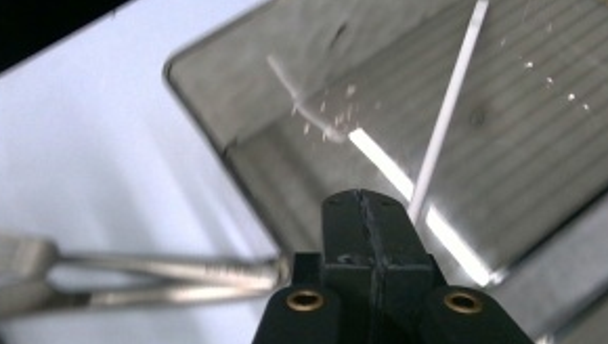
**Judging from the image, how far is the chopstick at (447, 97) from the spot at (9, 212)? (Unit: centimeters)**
27.3 centimeters

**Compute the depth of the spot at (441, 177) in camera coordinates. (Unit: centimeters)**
24.0 centimeters

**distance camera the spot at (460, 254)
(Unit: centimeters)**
21.9 centimeters

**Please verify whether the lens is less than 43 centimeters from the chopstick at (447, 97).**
yes

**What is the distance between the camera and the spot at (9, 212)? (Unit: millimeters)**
282 millimeters

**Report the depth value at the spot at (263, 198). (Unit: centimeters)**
25.5 centimeters

